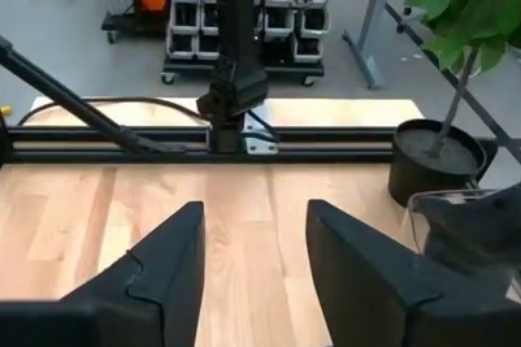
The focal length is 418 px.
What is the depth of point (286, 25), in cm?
230.4
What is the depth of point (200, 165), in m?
0.69
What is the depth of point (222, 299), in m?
0.51
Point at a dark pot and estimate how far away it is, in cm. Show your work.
Pixel: (430, 162)
Edges: (390, 167), (477, 141)
Apparent size = sqrt((477 - 390)^2 + (167 - 141)^2) = 91 px
Actual size ≈ 12.7 cm
Depth = focal length * actual size / apparent size = 418 * 12.7 / 91 = 58.3 cm
